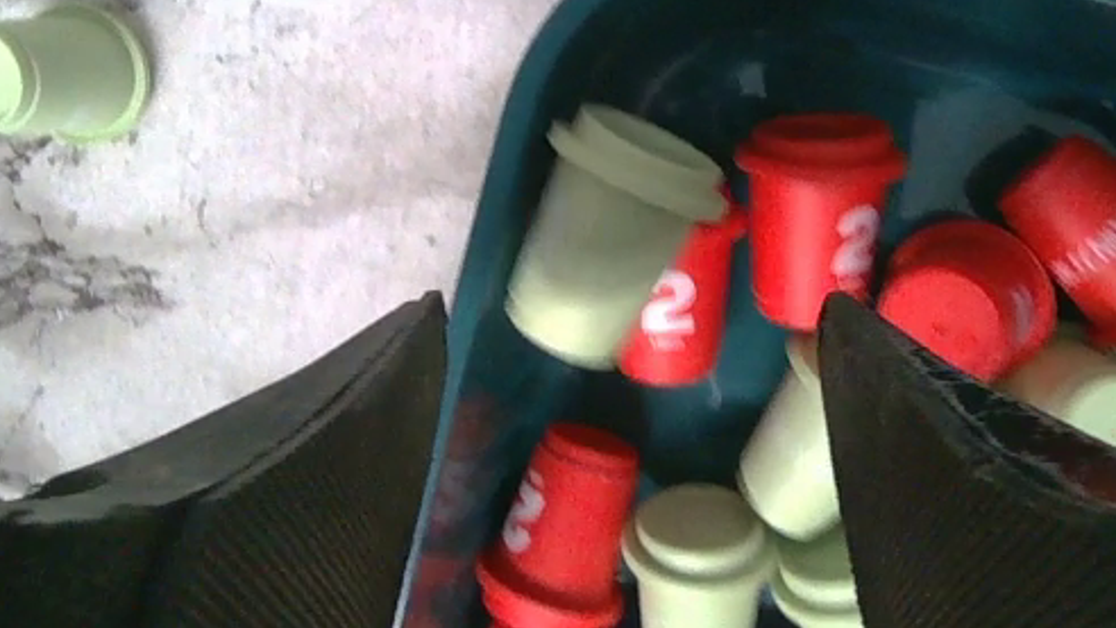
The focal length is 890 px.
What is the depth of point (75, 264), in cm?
24.7
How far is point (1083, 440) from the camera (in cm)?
8.8
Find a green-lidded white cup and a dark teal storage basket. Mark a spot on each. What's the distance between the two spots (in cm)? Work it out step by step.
Green-lidded white cup: pixel (62, 73), depth ≈ 21.0 cm
Dark teal storage basket: pixel (742, 17), depth ≈ 20.5 cm
Gap in the image plane ≈ 16.1 cm
Depth gap = 21.0 − 20.5 = 0.5 cm
Distance = √(gap in the image plane² + depth gap²) = √(16.1² + 0.5²) = 16.1 cm
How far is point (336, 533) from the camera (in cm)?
9.5
